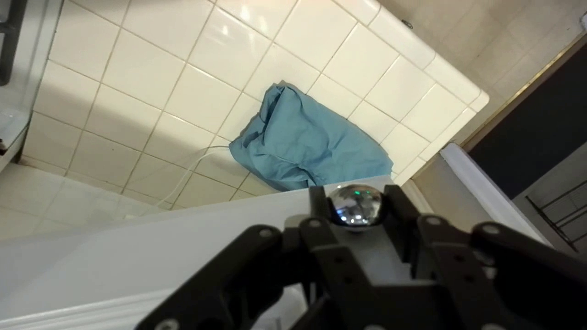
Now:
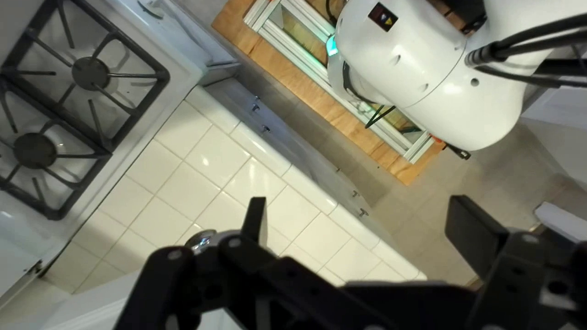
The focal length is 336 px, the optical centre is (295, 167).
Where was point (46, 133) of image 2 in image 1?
out of view
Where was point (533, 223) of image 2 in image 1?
[577, 34]
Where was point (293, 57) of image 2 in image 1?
out of view
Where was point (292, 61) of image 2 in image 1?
out of view
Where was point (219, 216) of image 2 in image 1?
[219, 48]
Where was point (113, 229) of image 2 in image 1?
[82, 87]
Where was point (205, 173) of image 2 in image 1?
out of view
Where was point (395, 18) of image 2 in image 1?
out of view
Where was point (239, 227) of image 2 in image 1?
[249, 61]
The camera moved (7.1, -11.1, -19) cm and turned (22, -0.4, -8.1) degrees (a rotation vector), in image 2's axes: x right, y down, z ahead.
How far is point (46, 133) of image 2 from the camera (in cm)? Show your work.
Match in image 1: out of view, so can't triangulate
Depth ≈ 74.3 cm
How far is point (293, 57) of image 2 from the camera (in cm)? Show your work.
Match in image 1: out of view, so can't triangulate
Depth ≈ 73.6 cm
